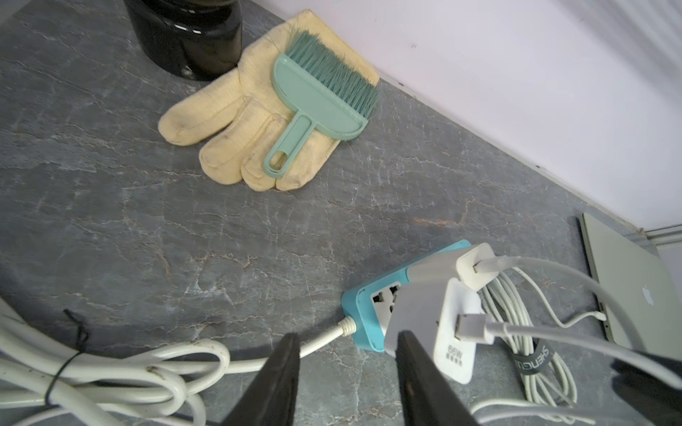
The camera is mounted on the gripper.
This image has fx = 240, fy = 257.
With the gripper as reference, the green brush sits to the left.
In the gripper's forward direction, the gap from the tips to the blue power strip measures 9cm.
In the pointing direction, the distance still to close between the jaws and the cream glove is 20cm.
The end effector points straight at the cream glove after shifting 10cm to the left and 7cm up.
With respect to the fingers, the blue power strip is located on the right.
The fingertips would draw level with the green brush after a forward move of 24cm.
